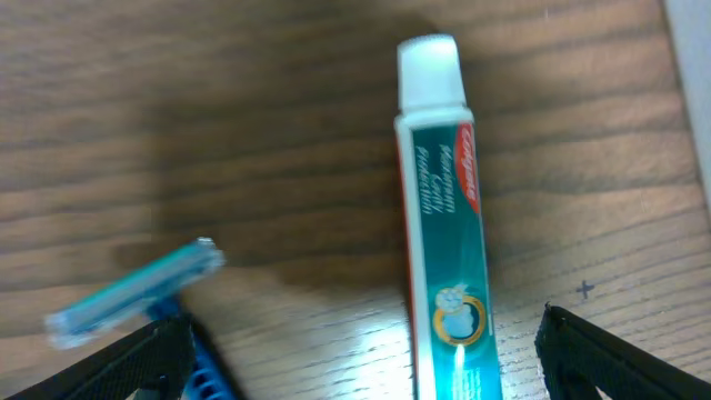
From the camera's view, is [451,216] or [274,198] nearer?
[451,216]

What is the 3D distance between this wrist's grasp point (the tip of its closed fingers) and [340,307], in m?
0.02

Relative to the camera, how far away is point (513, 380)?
12.0cm

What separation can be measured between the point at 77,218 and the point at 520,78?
15.1 cm

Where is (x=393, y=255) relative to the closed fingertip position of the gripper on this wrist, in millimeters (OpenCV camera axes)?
(13, -16, 22)

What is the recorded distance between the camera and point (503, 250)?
11.7 centimetres

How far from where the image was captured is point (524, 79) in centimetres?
11.4

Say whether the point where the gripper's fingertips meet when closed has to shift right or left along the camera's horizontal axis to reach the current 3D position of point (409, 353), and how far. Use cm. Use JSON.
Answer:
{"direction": "right", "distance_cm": 1.8}

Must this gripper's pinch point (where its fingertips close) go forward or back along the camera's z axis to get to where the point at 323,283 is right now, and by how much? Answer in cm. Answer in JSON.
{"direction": "forward", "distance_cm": 2.3}

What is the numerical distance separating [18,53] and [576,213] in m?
0.19

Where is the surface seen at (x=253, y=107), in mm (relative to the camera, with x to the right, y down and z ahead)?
(-33, -30, 115)

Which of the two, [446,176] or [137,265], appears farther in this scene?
[137,265]

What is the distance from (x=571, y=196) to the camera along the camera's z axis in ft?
0.38

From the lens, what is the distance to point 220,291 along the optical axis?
0.12 m

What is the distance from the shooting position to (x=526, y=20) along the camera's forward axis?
4.46 inches

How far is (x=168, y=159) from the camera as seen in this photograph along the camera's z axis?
0.12 meters

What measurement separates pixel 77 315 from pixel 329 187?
0.253ft

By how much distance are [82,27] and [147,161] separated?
0.05 m

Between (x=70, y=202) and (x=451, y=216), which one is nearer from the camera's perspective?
(x=451, y=216)

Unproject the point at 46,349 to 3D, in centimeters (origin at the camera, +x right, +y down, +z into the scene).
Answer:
(-10.5, 5.0, 12.0)

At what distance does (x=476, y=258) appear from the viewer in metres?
0.10

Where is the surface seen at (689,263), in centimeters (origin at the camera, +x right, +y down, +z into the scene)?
(10.9, 2.1, 11.7)

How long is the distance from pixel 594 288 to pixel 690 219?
3.8cm

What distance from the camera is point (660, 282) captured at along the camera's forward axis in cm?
11.8
